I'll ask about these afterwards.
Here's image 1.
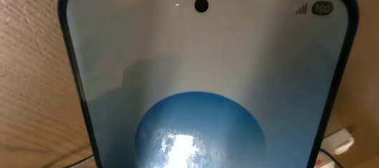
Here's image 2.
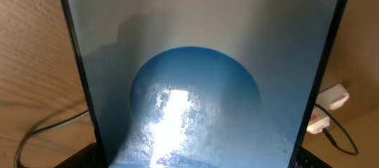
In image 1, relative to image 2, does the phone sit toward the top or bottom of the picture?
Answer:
Bottom
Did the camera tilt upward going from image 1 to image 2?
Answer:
No
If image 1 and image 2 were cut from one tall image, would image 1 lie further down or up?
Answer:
Up
